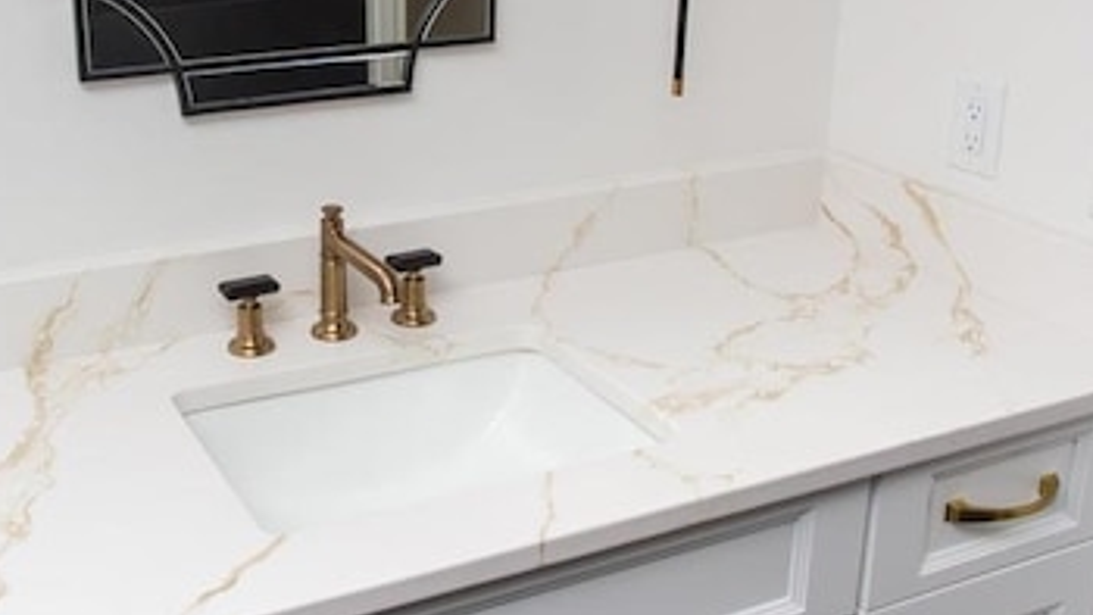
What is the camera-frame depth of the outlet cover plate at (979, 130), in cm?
168.7
